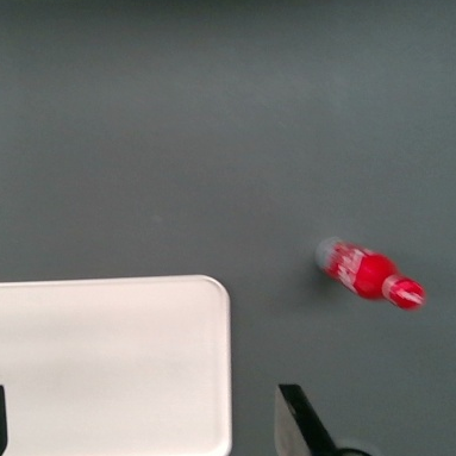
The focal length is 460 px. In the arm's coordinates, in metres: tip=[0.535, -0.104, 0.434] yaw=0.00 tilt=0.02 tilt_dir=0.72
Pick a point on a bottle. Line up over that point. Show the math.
Bottle: pixel (362, 269)
Where the gripper would land: (154, 236)
Error right in the picture ≈ 0.216 m
Error up in the picture ≈ -0.025 m
Picture right, in the arm's axes = (cos(yaw), sin(yaw)) = (cos(0.00), sin(0.00)) = (1.000, 0.000)
Picture up, in the arm's axes = (-sin(yaw), cos(yaw)) = (0.000, 1.000)
Move = error right × picture right + error up × picture up = 0.216 × (1.000, 0.000) + (-0.025) × (0.000, 1.000) = (0.216, -0.025) m
Goal = tip + move = (0.535, -0.104) + (0.216, -0.025) = (0.751, -0.129) m
Length of the move = √(0.216² + (-0.025)²) = 0.217 m
Lined up to begin with (within 0.02 m)? 0.217 ≥ 0.02, so no
